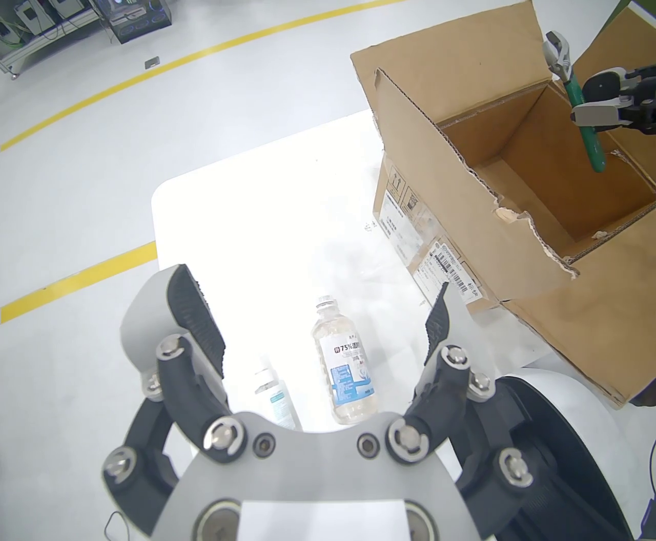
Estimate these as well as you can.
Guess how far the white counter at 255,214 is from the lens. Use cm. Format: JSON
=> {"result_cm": 49.3}
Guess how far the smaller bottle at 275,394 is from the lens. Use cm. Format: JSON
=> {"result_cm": 35.8}
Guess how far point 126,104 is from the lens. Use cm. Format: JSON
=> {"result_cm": 168.8}
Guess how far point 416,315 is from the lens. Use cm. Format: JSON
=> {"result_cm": 40.7}
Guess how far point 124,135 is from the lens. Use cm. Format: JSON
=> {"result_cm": 156.7}
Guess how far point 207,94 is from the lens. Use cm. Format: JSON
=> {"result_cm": 163.4}
